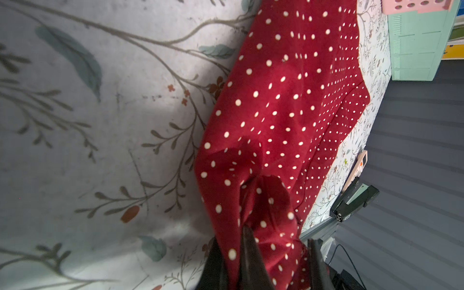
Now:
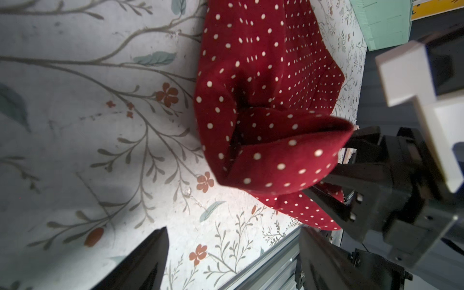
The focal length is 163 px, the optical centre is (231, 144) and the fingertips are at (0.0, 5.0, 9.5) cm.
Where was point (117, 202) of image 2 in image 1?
[155, 185]
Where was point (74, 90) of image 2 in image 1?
[144, 68]
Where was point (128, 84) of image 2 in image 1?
[189, 71]
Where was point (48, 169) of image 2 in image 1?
[107, 141]
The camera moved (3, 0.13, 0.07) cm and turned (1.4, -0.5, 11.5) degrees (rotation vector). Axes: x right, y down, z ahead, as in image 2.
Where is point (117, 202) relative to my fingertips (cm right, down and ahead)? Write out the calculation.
Match in image 1: (155, 185)
Lens distortion: small
With the camera's turn undone = (155, 185) rotated by (-1.4, 0.5, -11.5) degrees = (166, 203)
Disparity in x = 166 - 117 = 49 px
Pixels from centre = 166 - 231 = -65 px
Depth = (focal length * move right - pixels from centre * move ahead) / disparity = (163 * 3 - (-65) * 0.07) / 49 = (489 - (-4.55)) / 49 = 493.55 / 49 = 10.1 cm
Right of the camera ~ -7.1 cm
Down from the camera ~ 3.4 cm
From the fingertips = (right, down, depth) - fingertips = (-7.1, 3.4, 10.1) - (0.0, 5.0, 9.5) = (-7.1, -1.6, 0.6) cm
Would closing now pinch that exact spot? no
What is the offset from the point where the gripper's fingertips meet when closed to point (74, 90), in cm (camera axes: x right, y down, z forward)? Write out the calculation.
Match in image 1: (144, 68)
Lens distortion: small
With the camera's turn undone = (144, 68) rotated by (-1.4, 0.5, -11.5) degrees = (134, 91)
Disparity in x = 134 - 74 = 60 px
Pixels from centre = 134 - 231 = -97 px
Depth = (focal length * move right - pixels from centre * move ahead) / disparity = (163 * 3 - (-97) * 0.07) / 60 = (489 - (-6.79)) / 60 = 495.79 / 60 = 8.3 cm
Right of the camera = (x - centre x) * depth / focal length = (74 - 231) * 8.3 / 163 = -8.0 cm
Down from the camera = (y - centre y) * depth / focal length = (90 - 144) * 8.3 / 163 = -2.7 cm
From the fingertips = (right, down, depth) - fingertips = (-8.0, -2.7, 8.3) - (0.0, 5.0, 9.5) = (-8.0, -7.7, -1.2) cm
Would closing now pinch that exact spot? no
